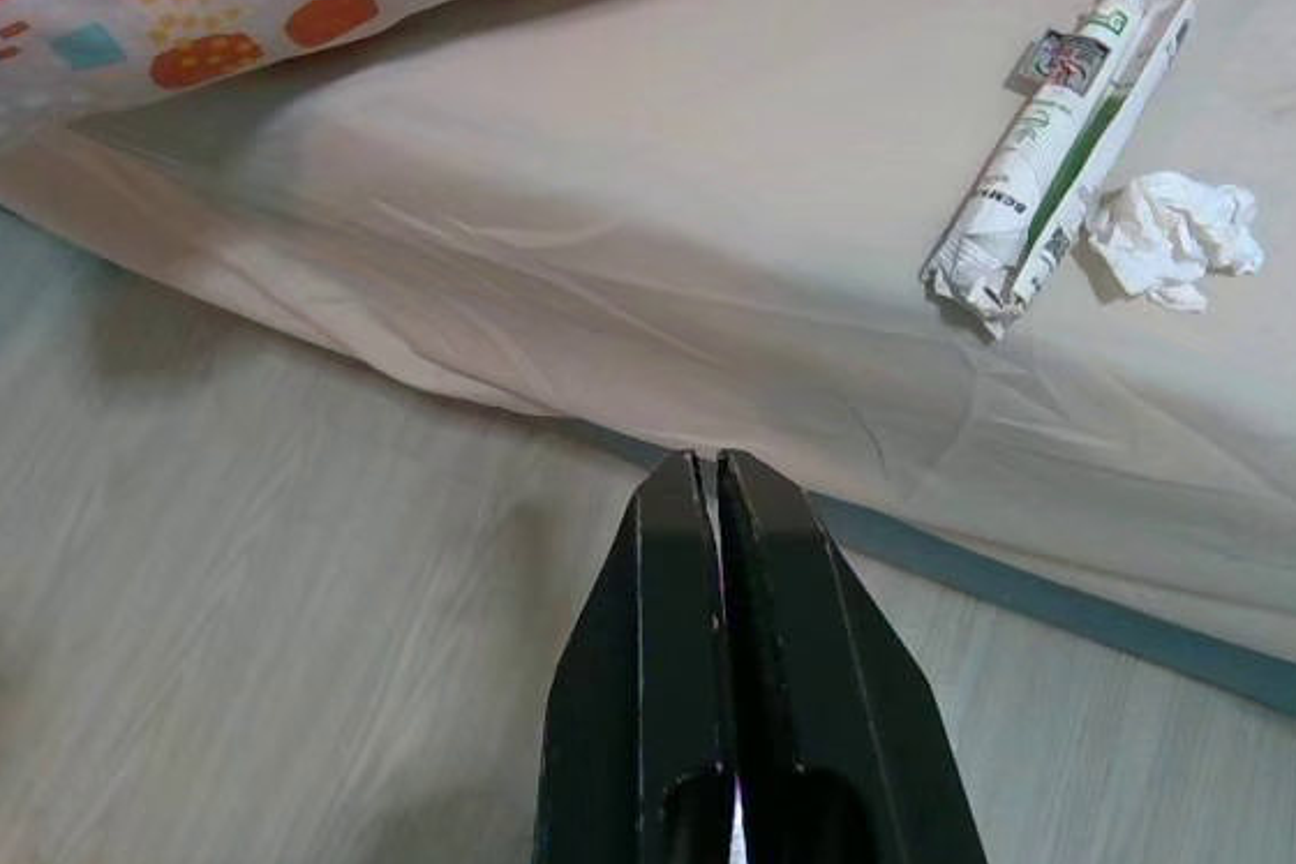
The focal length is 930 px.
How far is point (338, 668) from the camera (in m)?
0.690
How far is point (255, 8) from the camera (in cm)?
29.3
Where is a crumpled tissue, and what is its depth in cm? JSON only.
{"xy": [1177, 236], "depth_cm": 28.9}
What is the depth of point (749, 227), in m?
0.317
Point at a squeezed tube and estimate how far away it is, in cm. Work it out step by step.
Location: (1054, 139)
Edge pixels: (1010, 123), (1105, 175)
Size in the image = sqrt((1105 - 1010)**2 + (175 - 123)**2) = 108 px
Actual size ~ 3.5 cm
Depth = focal length * actual size / size in the image = 930 * 3.5 / 108 = 30.1 cm
